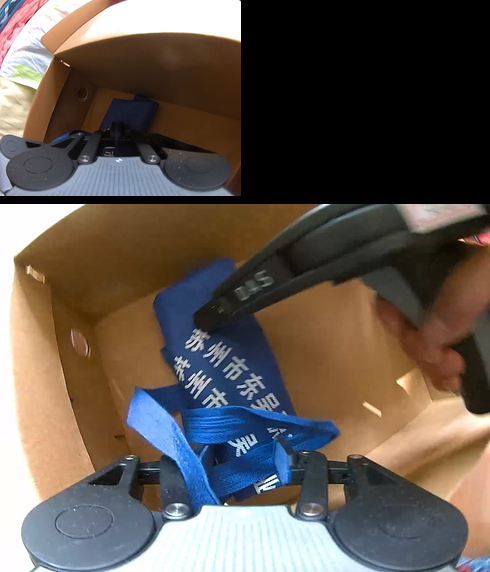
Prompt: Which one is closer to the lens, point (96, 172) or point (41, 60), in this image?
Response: Of point (96, 172) and point (41, 60), the shallower in depth is point (96, 172).

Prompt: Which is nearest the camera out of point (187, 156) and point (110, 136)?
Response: Of point (110, 136) and point (187, 156), the one nearer the lens is point (187, 156).

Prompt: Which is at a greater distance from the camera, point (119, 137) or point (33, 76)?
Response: Between point (119, 137) and point (33, 76), the greater distance from the camera belongs to point (33, 76).

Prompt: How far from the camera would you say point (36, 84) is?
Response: The depth of point (36, 84) is 24.1 centimeters.

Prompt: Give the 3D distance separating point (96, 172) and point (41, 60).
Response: A string stretched from point (96, 172) to point (41, 60) would measure 30.9 centimeters.

